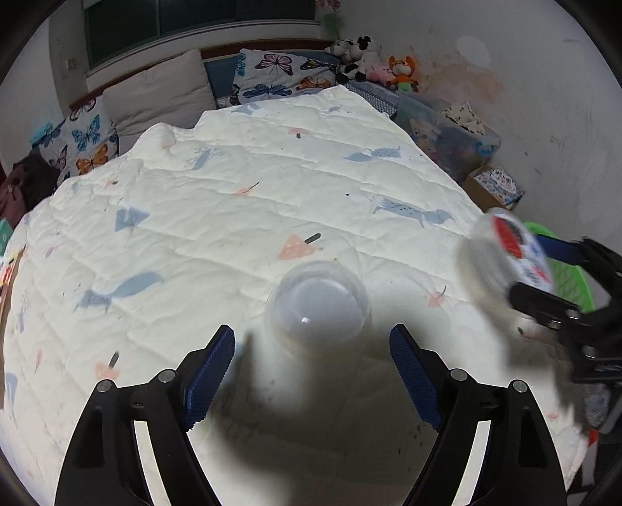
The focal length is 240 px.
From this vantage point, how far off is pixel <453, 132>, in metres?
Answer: 0.652 metres.
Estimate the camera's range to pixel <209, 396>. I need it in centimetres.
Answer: 7.9 centimetres.
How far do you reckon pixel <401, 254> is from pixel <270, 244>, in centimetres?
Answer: 10.6 centimetres.
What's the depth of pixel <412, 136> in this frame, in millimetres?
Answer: 845 millimetres.
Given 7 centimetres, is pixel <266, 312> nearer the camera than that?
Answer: No.
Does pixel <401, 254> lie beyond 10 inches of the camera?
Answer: No.
